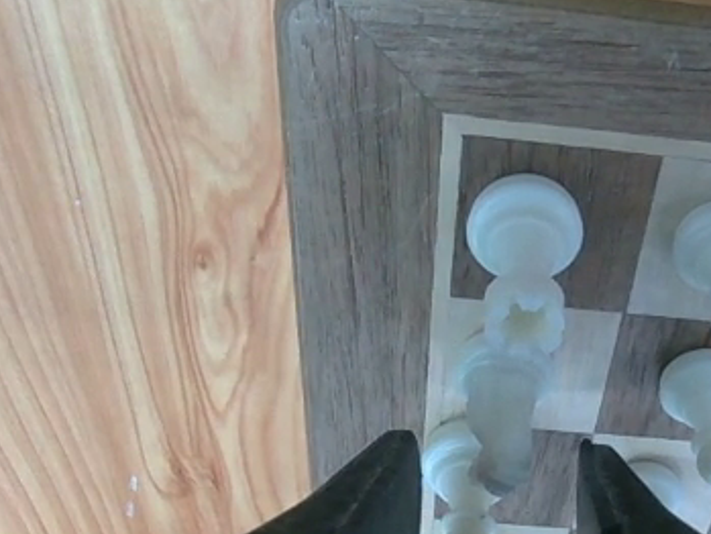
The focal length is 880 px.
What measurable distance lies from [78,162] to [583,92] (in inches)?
3.81

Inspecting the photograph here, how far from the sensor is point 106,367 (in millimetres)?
207

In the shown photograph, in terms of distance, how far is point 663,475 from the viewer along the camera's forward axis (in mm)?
165

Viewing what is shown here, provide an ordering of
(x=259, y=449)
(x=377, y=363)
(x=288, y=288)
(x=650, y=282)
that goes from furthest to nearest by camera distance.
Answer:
1. (x=259, y=449)
2. (x=288, y=288)
3. (x=377, y=363)
4. (x=650, y=282)

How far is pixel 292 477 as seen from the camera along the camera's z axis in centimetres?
22.2

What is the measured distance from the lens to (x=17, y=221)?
18.5cm

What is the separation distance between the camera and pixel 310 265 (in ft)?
0.492

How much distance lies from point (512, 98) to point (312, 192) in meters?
0.035

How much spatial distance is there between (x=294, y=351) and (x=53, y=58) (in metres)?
0.072

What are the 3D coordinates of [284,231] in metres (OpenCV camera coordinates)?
(-0.013, -0.007, 0.177)

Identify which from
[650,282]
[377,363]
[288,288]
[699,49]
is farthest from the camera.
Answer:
[288,288]

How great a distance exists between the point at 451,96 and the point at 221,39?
0.154 ft

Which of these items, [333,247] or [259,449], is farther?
[259,449]

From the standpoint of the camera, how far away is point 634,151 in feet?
0.416

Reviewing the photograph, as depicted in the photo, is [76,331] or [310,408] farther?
[76,331]

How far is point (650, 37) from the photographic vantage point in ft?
0.384

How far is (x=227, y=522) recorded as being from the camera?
236 millimetres

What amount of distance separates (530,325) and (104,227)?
0.311 ft

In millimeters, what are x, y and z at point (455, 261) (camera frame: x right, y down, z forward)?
(17, -1, 144)

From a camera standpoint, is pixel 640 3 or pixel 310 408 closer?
pixel 640 3

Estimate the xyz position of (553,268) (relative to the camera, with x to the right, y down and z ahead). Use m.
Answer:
(0.030, 0.000, 0.131)

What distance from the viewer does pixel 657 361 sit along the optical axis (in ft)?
0.493
